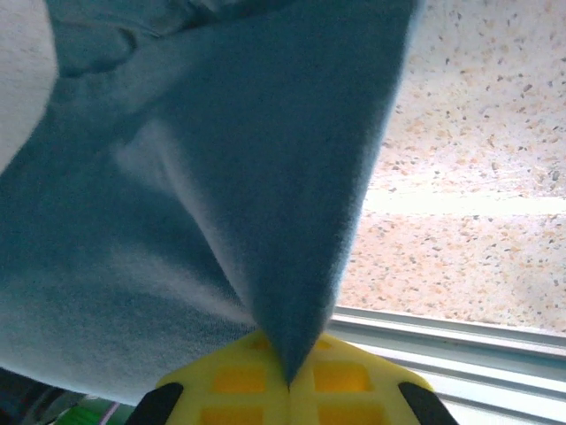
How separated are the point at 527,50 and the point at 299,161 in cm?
11.2

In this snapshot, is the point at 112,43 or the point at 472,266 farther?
the point at 112,43

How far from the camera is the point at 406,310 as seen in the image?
9.79 inches

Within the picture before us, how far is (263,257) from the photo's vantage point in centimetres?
13.7

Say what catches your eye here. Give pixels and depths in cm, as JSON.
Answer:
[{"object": "aluminium rail", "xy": [443, 345], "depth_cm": 25.0}, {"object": "grey fabric", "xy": [221, 177], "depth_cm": 17.4}]

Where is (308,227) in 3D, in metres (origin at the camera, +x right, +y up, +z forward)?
(0.009, -0.005, 0.135)

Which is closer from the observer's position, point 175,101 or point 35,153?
point 175,101

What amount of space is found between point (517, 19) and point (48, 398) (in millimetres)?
477

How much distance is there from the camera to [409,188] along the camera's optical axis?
8.06 inches

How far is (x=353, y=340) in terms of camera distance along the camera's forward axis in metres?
0.288

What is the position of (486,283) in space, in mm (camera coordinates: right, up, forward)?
(125, -42, 212)

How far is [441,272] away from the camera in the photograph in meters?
0.222

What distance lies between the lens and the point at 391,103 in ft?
0.559

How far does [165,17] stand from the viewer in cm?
20.5

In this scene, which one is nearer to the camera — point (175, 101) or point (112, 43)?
point (175, 101)

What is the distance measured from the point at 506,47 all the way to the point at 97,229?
0.229 metres

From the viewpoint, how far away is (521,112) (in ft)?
0.536

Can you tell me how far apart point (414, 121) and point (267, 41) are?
3.50 inches
